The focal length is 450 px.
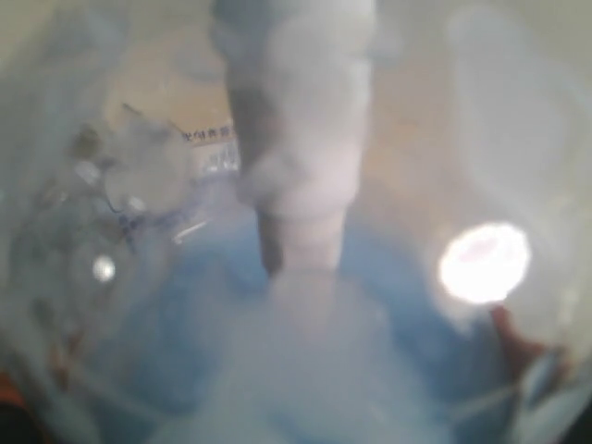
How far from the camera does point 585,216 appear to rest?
1.172ft
